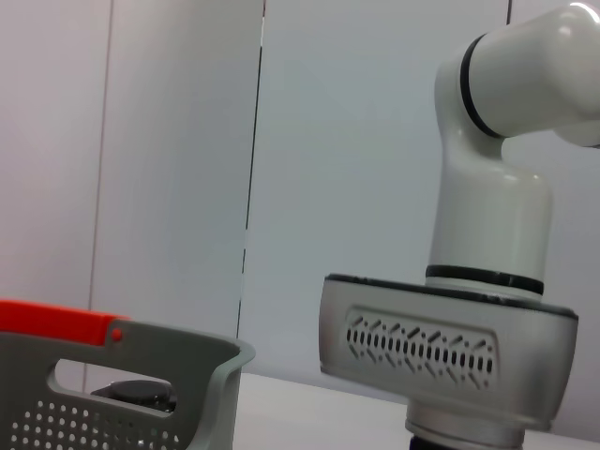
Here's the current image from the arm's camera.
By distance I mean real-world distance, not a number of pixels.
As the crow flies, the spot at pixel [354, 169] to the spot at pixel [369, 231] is 10.1cm.
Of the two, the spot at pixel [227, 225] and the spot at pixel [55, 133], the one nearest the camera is the spot at pixel [55, 133].
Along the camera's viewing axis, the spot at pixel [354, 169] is 90.4cm out.
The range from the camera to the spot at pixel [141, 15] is 65.9cm.
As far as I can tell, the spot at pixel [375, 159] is 89.3cm from the camera.
